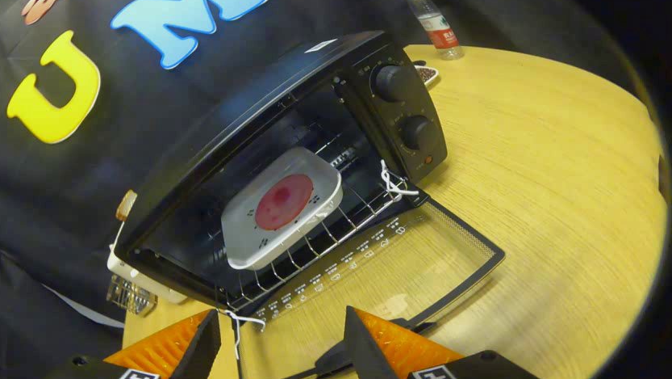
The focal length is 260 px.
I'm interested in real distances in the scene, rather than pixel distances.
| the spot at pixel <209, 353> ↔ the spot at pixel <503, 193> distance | 0.292 m |
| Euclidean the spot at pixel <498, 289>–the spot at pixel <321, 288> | 0.175 m |
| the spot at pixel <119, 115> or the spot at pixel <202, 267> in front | the spot at pixel <202, 267> |
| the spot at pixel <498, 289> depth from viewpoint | 0.178 m |
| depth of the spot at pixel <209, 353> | 0.097 m |
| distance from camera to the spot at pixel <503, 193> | 0.237 m |
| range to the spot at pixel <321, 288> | 0.255 m |
